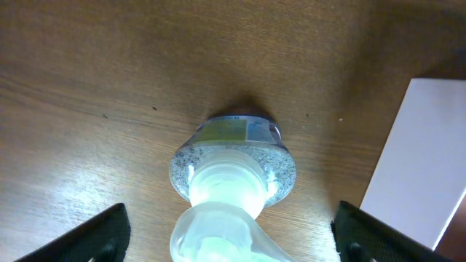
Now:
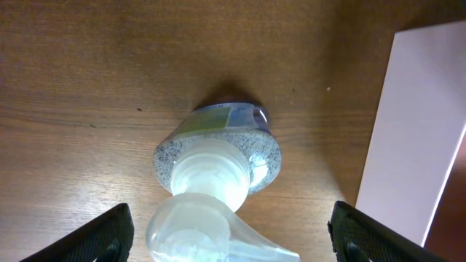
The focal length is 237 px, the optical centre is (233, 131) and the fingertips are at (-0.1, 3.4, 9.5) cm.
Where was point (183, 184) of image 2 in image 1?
[205, 192]
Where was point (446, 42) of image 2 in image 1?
[460, 97]
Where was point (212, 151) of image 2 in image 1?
[234, 162]
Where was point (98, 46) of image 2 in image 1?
[127, 41]
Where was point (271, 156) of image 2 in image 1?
[286, 172]
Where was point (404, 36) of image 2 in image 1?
[419, 82]
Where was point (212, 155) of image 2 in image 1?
[234, 166]
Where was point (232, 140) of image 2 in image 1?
[252, 154]
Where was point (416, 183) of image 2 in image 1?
[416, 223]
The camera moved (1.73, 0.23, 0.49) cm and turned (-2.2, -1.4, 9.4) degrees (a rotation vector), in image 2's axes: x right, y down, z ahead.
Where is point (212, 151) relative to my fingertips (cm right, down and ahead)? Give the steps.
Match in image 1: (234, 162)
Lens distortion: small
With the camera's turn undone = (234, 162) rotated by (2.2, 1.4, -9.4) degrees = (244, 152)
Parallax in x = 244 - 212 = 32 px
Pixels from centre = 244 - 233 = 11 px
Depth = (focal length · move right - pixels from centre · move ahead) / parallax = (237 · 1.73 - 11 · 0.49) / 32 = (410.01 - 5.39) / 32 = 404.62 / 32 = 12.6 cm
Right of the camera = (x - centre x) · depth / focal length = (212 - 233) · 12.6 / 237 = -1.1 cm
Down from the camera = (y - centre y) · depth / focal length = (151 - 131) · 12.6 / 237 = 1.1 cm
Offset = (right, down, depth) - fingertips = (-1.1, 1.1, 12.6) - (-0.1, 3.4, 9.5) = (-1.0, -2.3, 3.1) cm
Would closing now pinch that exact spot? no
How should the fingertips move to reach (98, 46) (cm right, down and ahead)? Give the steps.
Match in image 1: (127, 41)
Lens distortion: small
With the camera's turn undone = (127, 41) rotated by (2.2, 1.4, -9.4) degrees = (118, 50)
Parallax in x = 118 - 98 = 20 px
Pixels from centre = 118 - 233 = -115 px
Depth = (focal length · move right - pixels from centre · move ahead) / parallax = (237 · 1.73 - (-115) · 0.49) / 20 = (410.01 - (-56.35)) / 20 = 466.36 / 20 = 23.3 cm
Right of the camera ≈ -13.4 cm
Down from the camera ≈ -8.5 cm
Offset = (right, down, depth) - fingertips = (-13.4, -8.5, 23.3) - (-0.1, 3.4, 9.5) = (-13.3, -11.9, 13.8) cm
Would closing now pinch that exact spot? no
